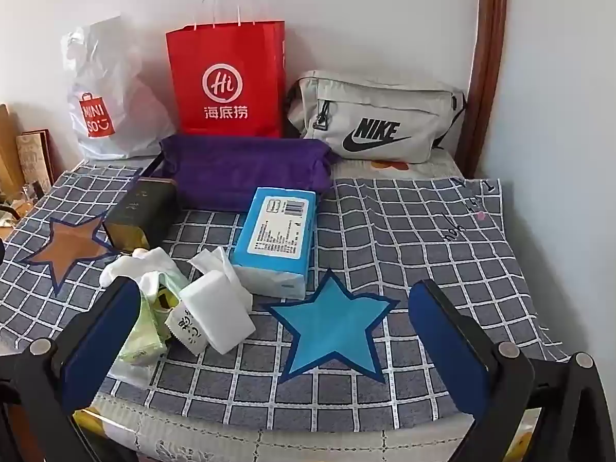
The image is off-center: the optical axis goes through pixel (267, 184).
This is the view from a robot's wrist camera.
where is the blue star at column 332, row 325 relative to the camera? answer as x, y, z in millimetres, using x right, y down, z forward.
(67, 159, 342)
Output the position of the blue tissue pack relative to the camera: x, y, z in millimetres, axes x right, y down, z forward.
(-3, 74, 375)
